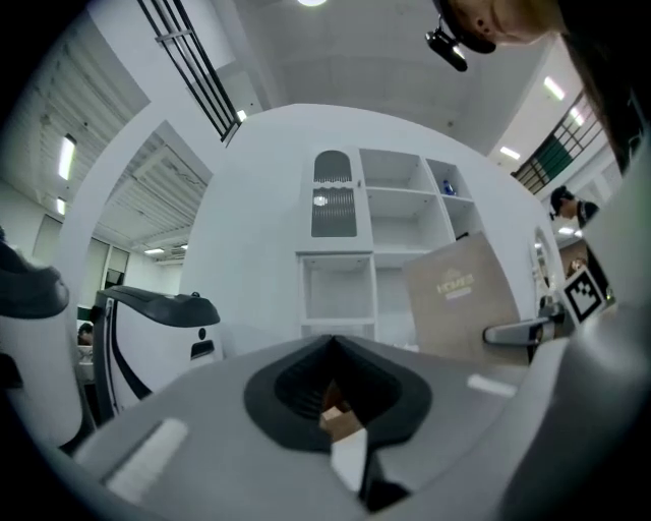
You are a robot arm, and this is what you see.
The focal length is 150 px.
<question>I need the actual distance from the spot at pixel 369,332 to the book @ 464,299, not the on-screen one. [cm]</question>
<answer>Close to 43.8 cm.</answer>
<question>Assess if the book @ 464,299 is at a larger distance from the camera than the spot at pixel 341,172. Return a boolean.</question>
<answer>false</answer>
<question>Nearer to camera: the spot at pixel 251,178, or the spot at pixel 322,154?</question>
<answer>Looks like the spot at pixel 322,154.</answer>
